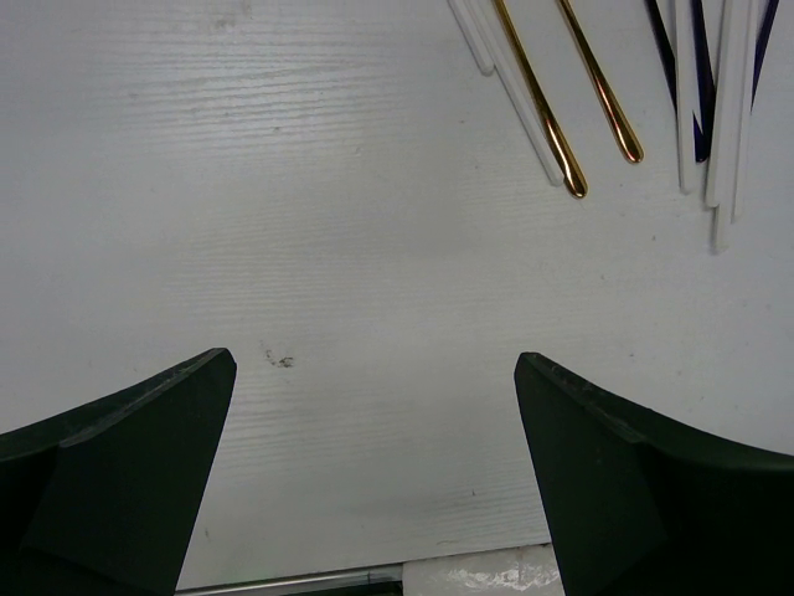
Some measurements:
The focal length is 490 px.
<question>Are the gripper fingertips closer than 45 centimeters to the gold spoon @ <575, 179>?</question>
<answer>Yes.</answer>
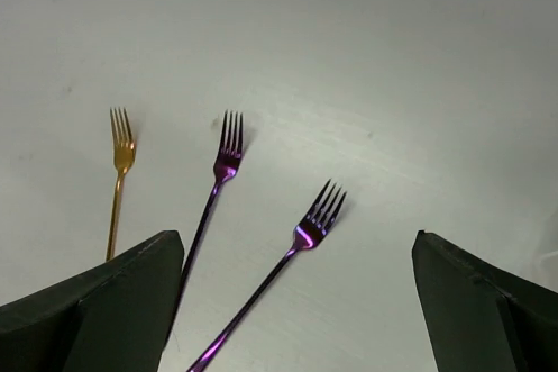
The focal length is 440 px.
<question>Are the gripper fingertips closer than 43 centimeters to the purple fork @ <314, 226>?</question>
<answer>Yes.</answer>
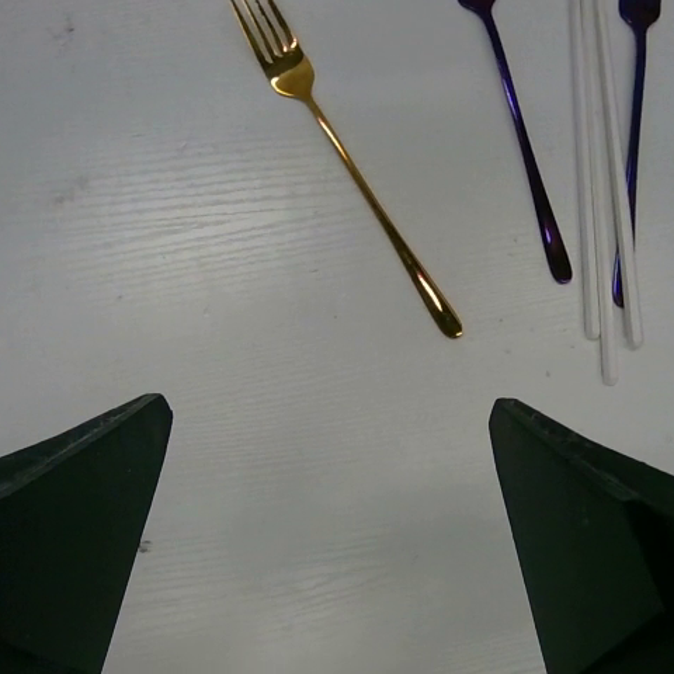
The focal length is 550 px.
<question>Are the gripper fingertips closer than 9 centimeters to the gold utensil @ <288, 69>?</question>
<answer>No.</answer>
